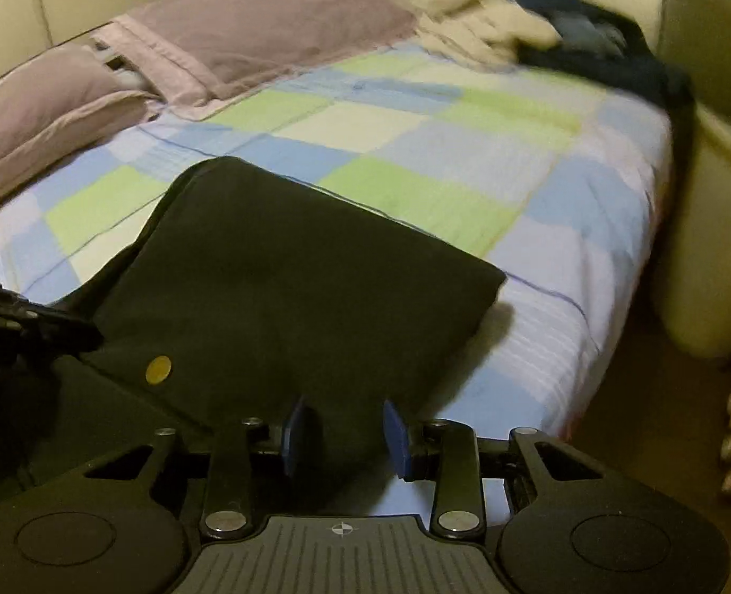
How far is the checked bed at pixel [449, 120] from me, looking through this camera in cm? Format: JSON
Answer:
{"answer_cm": 46.2}
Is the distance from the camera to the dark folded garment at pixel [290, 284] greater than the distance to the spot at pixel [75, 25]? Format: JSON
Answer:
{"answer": false}
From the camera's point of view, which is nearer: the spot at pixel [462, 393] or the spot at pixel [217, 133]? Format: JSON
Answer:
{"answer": "spot at pixel [462, 393]"}
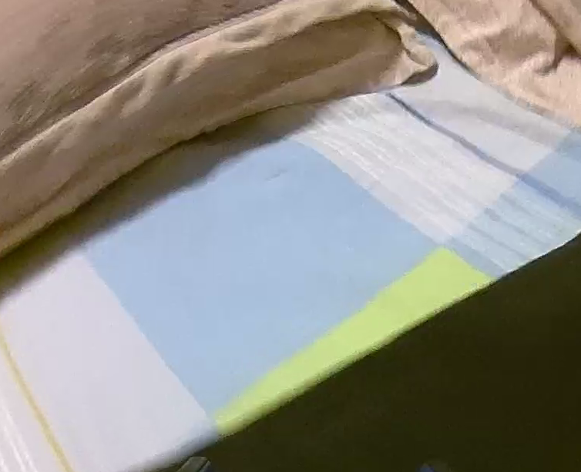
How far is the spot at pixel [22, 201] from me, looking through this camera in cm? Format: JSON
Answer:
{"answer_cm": 31.8}
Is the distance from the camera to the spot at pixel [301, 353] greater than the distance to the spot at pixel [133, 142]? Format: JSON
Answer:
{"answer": false}
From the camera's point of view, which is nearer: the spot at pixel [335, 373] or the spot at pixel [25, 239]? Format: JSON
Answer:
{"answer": "spot at pixel [335, 373]"}
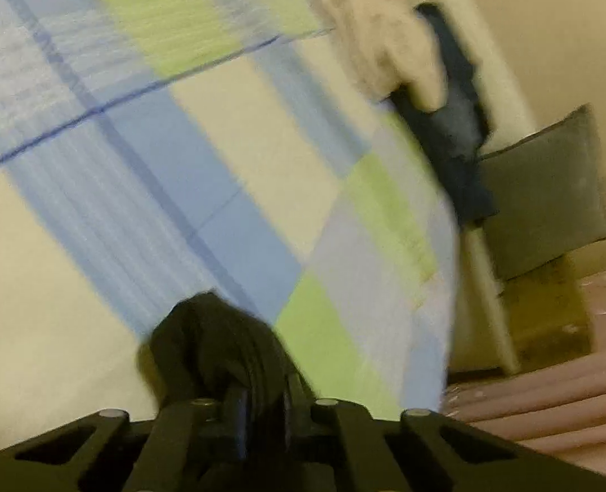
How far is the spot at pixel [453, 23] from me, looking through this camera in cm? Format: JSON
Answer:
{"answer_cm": 84.5}
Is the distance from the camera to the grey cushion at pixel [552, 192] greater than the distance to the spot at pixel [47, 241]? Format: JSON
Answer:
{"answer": true}
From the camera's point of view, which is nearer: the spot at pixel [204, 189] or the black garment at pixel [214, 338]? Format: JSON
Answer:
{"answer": "black garment at pixel [214, 338]"}
